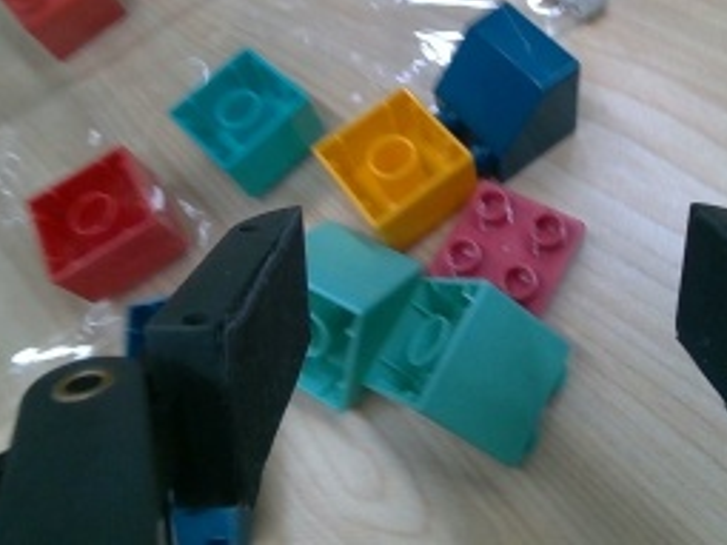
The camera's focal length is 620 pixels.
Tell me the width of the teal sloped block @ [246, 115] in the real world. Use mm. about 36 millimetres
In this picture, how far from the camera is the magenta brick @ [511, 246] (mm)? about 161 millimetres
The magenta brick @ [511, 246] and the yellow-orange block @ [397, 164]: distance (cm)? about 3.9 centimetres
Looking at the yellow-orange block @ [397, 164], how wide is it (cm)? about 3.1 centimetres
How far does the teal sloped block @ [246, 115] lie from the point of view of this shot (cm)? about 18.7 centimetres
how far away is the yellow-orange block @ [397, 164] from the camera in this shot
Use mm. about 171 millimetres
